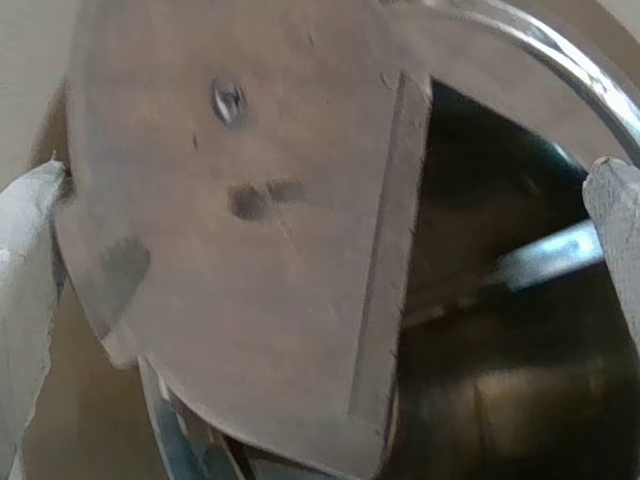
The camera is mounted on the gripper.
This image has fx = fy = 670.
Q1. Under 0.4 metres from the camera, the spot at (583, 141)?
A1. Yes.

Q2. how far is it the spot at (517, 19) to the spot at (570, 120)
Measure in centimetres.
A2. 4.3 centimetres.

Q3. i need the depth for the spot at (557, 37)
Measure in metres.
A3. 0.259 metres.

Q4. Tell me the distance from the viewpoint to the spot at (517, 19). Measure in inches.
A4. 9.9 inches.

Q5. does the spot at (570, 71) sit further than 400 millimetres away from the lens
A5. No.

